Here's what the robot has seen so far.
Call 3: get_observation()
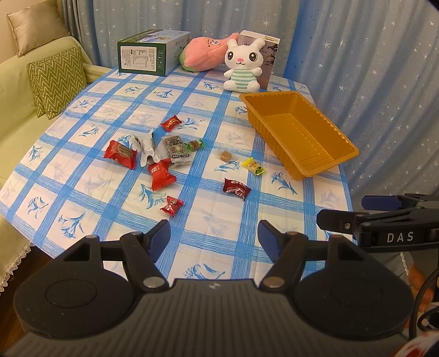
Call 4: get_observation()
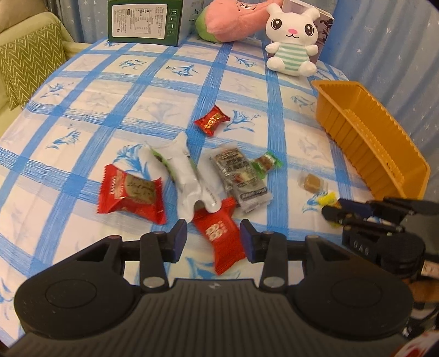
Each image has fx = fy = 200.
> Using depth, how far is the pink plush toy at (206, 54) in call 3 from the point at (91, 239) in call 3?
Approx. 71 cm
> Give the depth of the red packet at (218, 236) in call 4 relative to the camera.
Approx. 18 cm
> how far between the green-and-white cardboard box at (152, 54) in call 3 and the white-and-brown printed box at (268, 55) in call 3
Approx. 39 cm
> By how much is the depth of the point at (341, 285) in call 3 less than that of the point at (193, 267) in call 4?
13 cm
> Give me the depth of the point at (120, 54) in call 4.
Approx. 37 cm
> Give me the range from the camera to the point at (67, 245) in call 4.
Approx. 16 cm
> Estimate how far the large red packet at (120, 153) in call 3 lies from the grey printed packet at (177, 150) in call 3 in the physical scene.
Approx. 11 cm
